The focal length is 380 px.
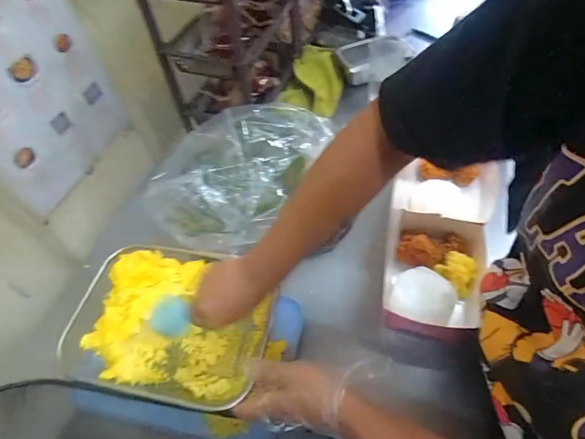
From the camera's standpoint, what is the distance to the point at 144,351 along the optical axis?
1.783 feet

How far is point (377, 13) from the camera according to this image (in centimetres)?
91.1

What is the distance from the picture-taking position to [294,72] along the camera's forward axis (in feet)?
2.836

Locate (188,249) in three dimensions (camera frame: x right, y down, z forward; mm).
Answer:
(-163, 46, 595)

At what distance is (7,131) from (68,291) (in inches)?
11.18

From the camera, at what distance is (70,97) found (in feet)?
2.360

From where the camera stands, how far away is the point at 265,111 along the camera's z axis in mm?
662

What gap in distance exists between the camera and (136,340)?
0.529m

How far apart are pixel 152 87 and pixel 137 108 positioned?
3.11 inches

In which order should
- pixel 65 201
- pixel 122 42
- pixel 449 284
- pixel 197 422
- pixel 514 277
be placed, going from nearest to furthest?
pixel 514 277 < pixel 197 422 < pixel 449 284 < pixel 65 201 < pixel 122 42

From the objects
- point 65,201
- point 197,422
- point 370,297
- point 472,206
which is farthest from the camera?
point 65,201

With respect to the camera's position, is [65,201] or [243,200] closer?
[243,200]

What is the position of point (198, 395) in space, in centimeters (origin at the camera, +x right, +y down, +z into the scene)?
(-12.2, 22.8, 49.4)

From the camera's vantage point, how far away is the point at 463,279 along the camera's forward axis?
55.6 cm

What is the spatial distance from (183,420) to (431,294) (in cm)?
37.8

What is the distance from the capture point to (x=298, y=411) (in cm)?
38.7

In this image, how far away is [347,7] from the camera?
36.27 inches

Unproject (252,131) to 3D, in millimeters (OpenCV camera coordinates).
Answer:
(-70, -154, 663)

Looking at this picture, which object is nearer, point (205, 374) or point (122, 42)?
point (205, 374)

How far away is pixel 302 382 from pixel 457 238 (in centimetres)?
34.9

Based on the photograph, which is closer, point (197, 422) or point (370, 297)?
point (197, 422)

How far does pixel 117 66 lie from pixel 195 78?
0.336 meters

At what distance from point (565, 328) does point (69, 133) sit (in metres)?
0.821
